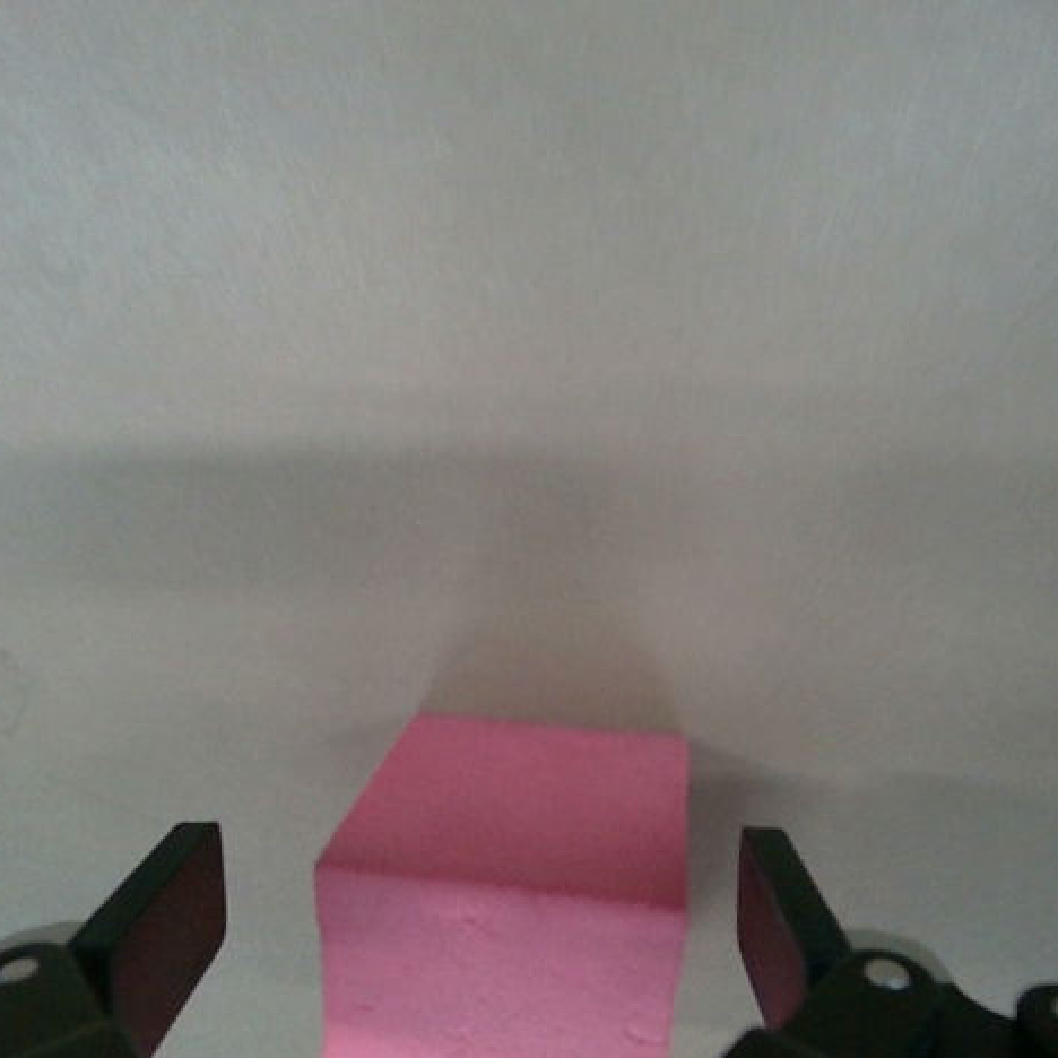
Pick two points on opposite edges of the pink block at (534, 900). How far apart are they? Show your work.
True span ≈ 5.6 cm
Edges: (317, 900), (683, 900)
Span in pixels = 683 - 317 = 366 px
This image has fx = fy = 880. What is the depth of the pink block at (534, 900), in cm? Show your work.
Depth = focal length × true span / span in pixels = 880 × 5.6 / 366 = 13.5 cm
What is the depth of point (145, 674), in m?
0.20
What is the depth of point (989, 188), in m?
0.15
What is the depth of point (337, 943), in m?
0.14
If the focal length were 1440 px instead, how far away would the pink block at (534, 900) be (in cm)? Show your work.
Depth = focal length × true span / span in pixels = 1440 × 5.6 / 366 = 22.0 cm
